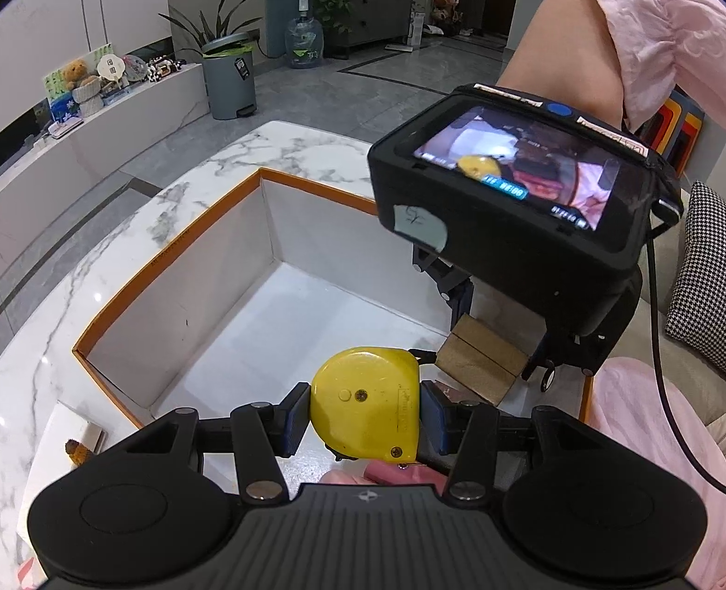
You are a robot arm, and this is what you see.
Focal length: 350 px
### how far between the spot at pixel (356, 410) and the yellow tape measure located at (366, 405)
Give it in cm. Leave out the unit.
0.4

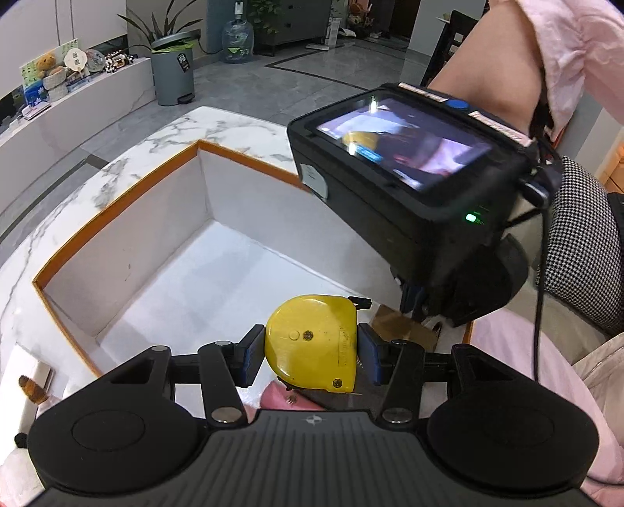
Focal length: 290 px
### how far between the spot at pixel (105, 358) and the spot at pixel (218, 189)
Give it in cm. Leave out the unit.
19.7

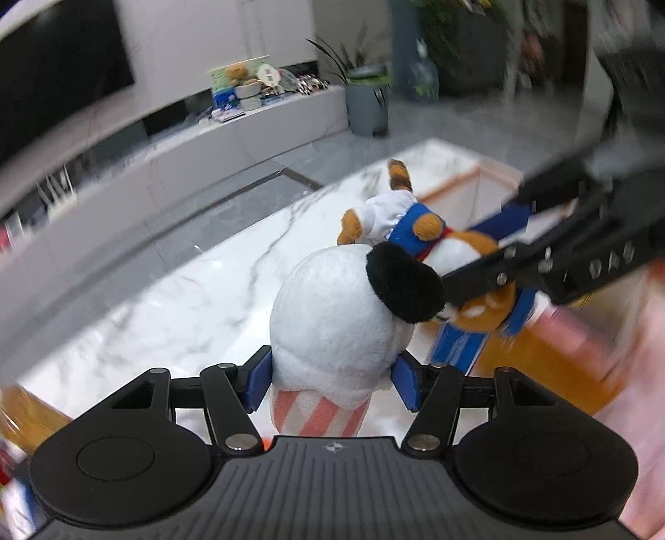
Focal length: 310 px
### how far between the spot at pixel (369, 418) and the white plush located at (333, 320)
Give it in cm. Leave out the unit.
20.4

